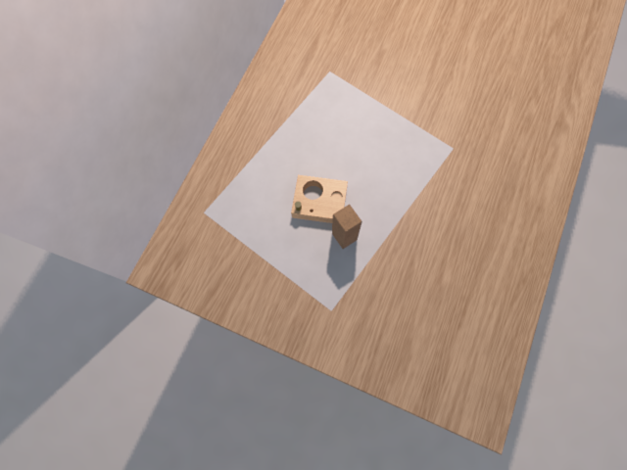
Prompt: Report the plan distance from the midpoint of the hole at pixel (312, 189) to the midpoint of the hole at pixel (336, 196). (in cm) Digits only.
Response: 4.6

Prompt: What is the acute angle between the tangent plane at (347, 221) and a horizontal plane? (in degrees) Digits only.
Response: 1

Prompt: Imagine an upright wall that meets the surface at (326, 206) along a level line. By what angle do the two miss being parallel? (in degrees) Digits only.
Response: 90

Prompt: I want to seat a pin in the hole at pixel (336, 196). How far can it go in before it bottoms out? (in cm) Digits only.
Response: 0.6

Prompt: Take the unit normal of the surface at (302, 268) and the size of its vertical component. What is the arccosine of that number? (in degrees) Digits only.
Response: 0

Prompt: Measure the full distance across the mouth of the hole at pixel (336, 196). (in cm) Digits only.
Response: 2.2

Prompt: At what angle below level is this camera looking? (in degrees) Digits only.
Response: 73

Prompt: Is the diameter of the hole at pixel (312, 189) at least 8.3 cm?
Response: no

